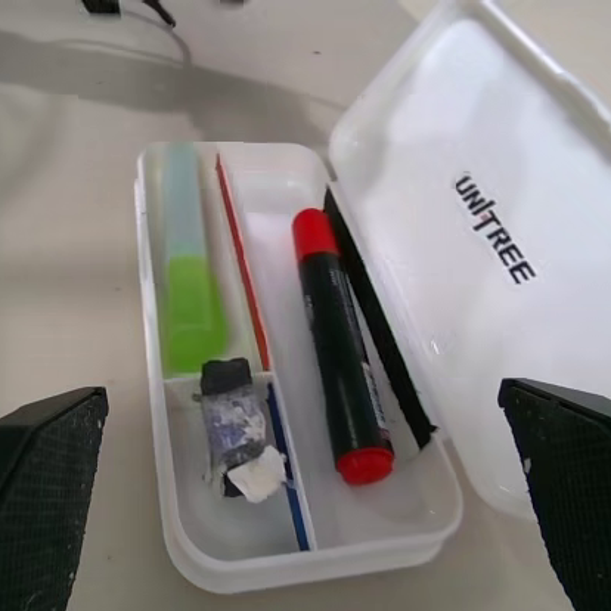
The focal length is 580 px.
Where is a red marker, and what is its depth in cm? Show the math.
Position in the image: (335, 347)
Opposite edges: (316, 351), (362, 342)
Span in the image = sqrt((362 - 316)^2 + (351 - 342)^2) = 47 px
Physical span: about 1.6 cm
Depth = focal length * physical span / span in the image = 580 * 1.6 / 47 = 19.7 cm
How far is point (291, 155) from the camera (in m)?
0.260
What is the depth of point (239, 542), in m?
0.170
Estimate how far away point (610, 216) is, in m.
0.153
